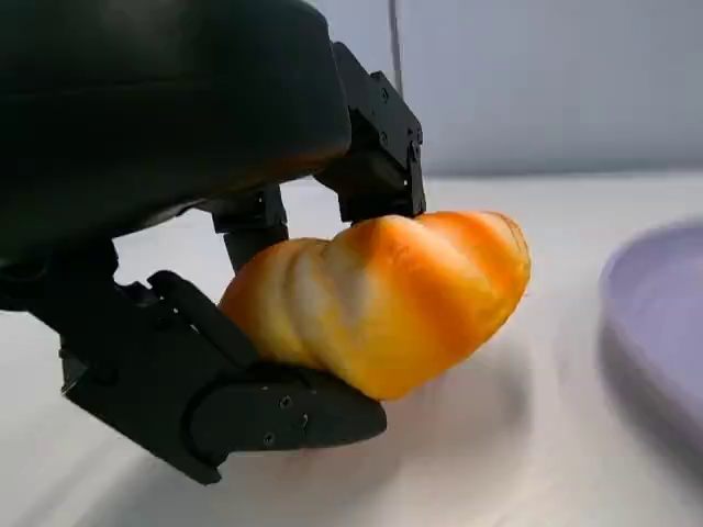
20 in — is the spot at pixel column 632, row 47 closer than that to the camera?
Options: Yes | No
Yes
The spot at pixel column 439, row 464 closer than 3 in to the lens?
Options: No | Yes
No
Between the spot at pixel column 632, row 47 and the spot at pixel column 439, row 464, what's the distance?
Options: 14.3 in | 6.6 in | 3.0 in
14.3 in
